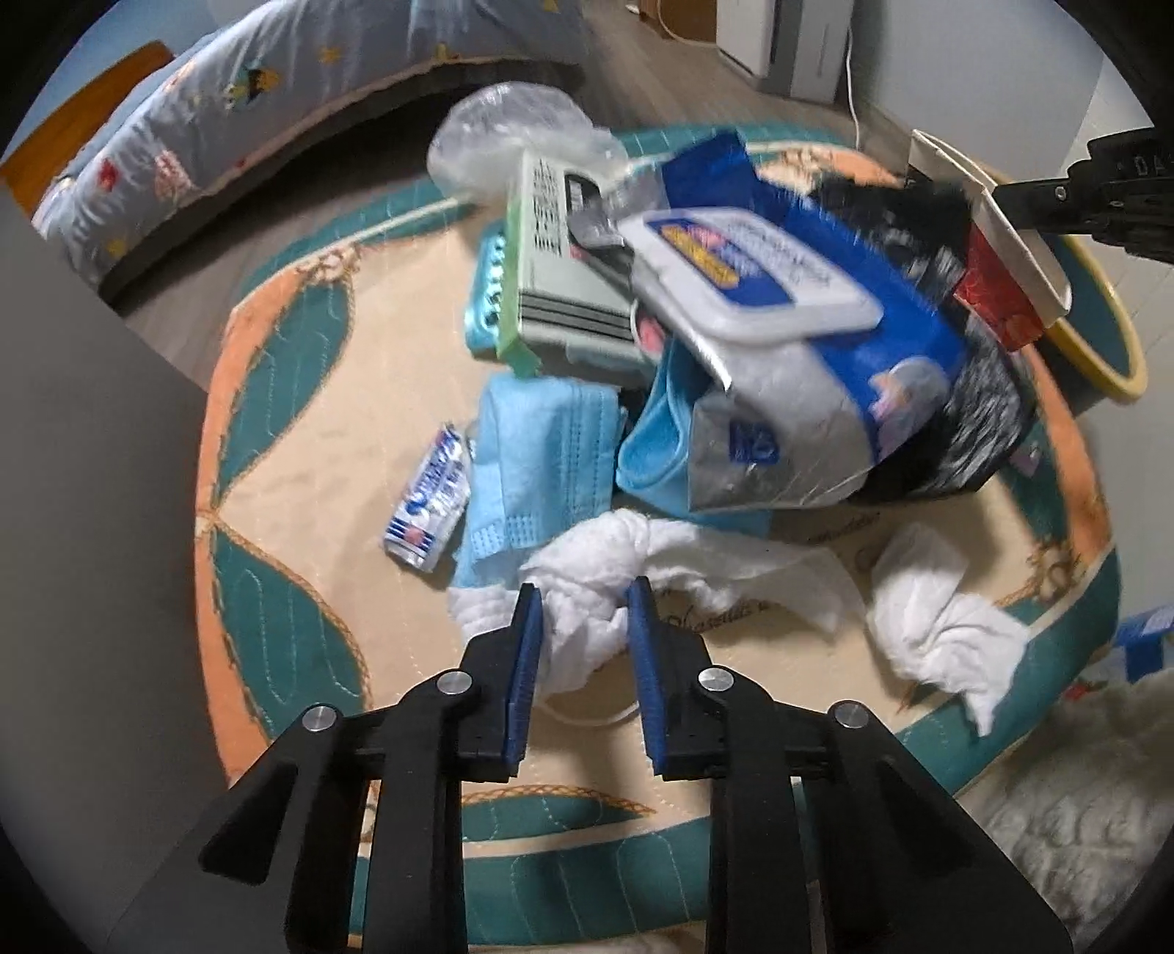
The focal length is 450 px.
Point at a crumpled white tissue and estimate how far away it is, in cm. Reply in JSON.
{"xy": [588, 624], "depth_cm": 12.8}
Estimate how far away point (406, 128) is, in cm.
75.4
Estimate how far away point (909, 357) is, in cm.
10.5
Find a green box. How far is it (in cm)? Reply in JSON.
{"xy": [558, 272], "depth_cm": 17.3}
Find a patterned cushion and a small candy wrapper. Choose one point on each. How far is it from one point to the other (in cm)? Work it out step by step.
Patterned cushion: at (279, 456), depth ≈ 19.4 cm
Small candy wrapper: at (434, 500), depth ≈ 16.8 cm
Difference across the image ≈ 10.1 cm
Depth difference = 19.4 - 16.8 = 2.6 cm
Distance = √(difference across the image² + depth difference²) = √(10.1² + 2.6²) = 10.4 cm
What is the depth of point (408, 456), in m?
0.188
